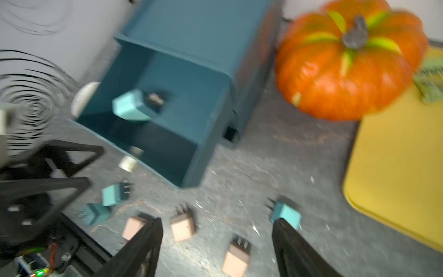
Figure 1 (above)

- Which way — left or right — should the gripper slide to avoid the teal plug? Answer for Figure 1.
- Right
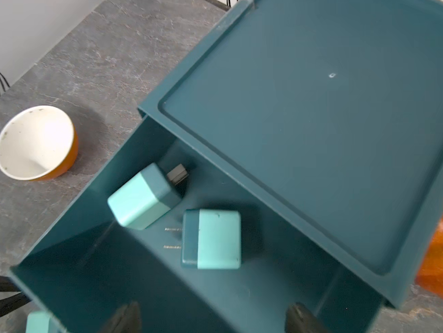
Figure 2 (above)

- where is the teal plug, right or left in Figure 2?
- Left
